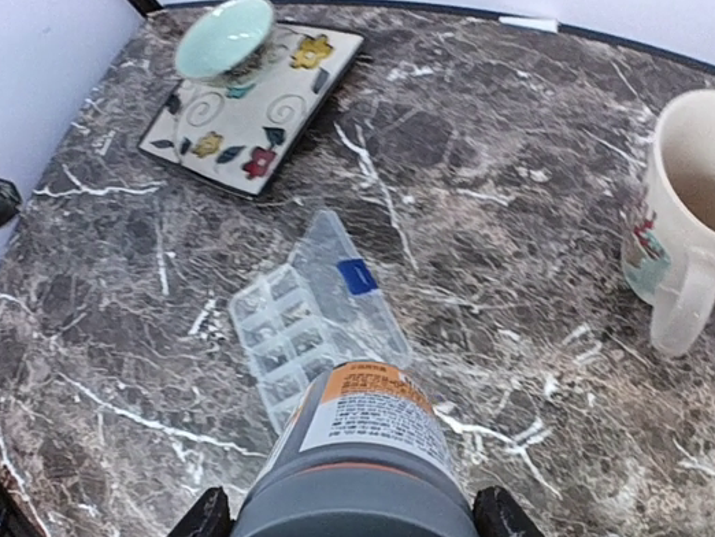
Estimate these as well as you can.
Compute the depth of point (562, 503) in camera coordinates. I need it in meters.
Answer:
around 0.268 m
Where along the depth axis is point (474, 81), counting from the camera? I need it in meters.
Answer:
around 0.402 m
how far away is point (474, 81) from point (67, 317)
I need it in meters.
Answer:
around 0.498 m
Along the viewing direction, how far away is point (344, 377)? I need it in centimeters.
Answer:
around 14.2 cm
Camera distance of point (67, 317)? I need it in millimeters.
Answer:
around 465 mm
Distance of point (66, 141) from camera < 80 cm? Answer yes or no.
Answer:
yes
